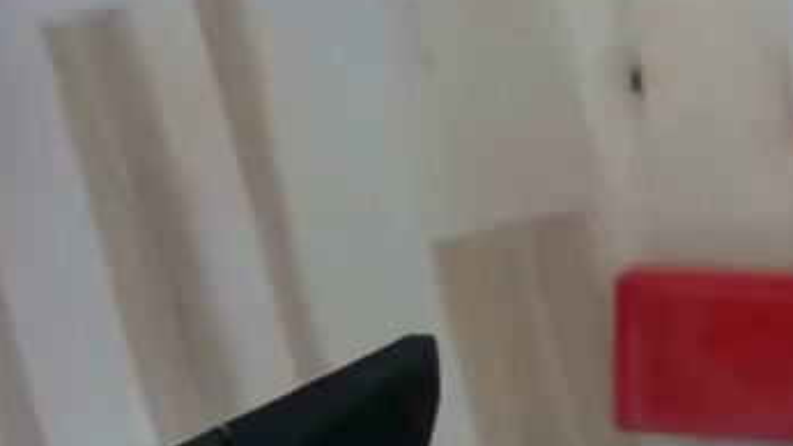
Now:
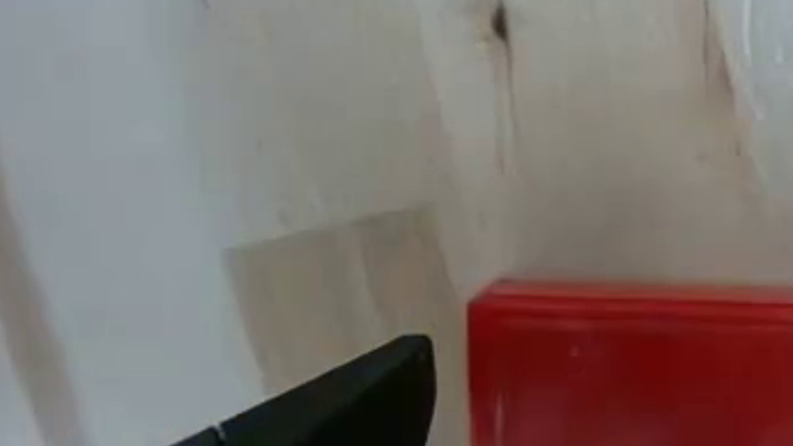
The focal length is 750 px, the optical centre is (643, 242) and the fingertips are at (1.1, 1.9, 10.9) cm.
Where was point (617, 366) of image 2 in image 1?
[719, 326]
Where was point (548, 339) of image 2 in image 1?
[668, 306]
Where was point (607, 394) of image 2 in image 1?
[711, 345]
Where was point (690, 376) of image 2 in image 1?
[772, 333]
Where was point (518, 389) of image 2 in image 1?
[647, 341]
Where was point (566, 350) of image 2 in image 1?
[682, 314]
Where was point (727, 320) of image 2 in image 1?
out of view
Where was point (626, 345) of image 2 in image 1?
[726, 311]
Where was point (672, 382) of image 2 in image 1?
[759, 337]
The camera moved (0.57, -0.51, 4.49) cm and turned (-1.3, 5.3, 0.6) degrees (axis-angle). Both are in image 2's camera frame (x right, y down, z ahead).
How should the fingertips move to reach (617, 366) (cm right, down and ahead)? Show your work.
Same point in image 1: (719, 326)
Lens distortion: small
Without the rotation = (719, 326) rotated by (1.3, -5.3, -0.6) degrees = (650, 308)
Parallax in y = 308 - 366 = -58 px
Pixels from centre = 308 - 242 = 66 px
Depth = (focal length × move down - pixels from centre × move ahead) / parallax = (750 × (-0.51) - 66 × 4.49) / (-58) = (-382.5 - 296.34) / (-58) = -678.84 / (-58) = 11.7 cm
Right of the camera = (x - centre x) × depth / focal length = (617 - 643) × 11.7 / 750 = -0.4 cm
Down from the camera = (y - centre y) × depth / focal length = (366 - 242) × 11.7 / 750 = 1.9 cm
Offset = (right, down, depth) - fingertips = (-0.4, 1.9, 11.7) - (1.1, 1.9, 10.9) = (-1.5, 0.0, 0.8) cm
Between the fingers? maybe
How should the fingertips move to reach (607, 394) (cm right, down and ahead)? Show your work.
Same point in image 1: (711, 345)
Lens distortion: small
Without the rotation = (711, 345) rotated by (1.3, -5.3, -0.6) degrees = (642, 327)
Parallax in y = 327 - 394 = -67 px
Pixels from centre = 327 - 242 = 85 px
Depth = (focal length × move down - pixels from centre × move ahead) / parallax = (750 × (-0.51) - 85 × 4.49) / (-67) = (-382.5 - 381.65) / (-67) = -764.15 / (-67) = 11.4 cm
Right of the camera = (x - centre x) × depth / focal length = (607 - 643) × 11.4 / 750 = -0.5 cm
Down from the camera = (y - centre y) × depth / focal length = (394 - 242) × 11.4 / 750 = 2.3 cm
Offset = (right, down, depth) - fingertips = (-0.5, 2.3, 11.4) - (1.1, 1.9, 10.9) = (-1.6, 0.4, 0.5) cm
Between the fingers? yes
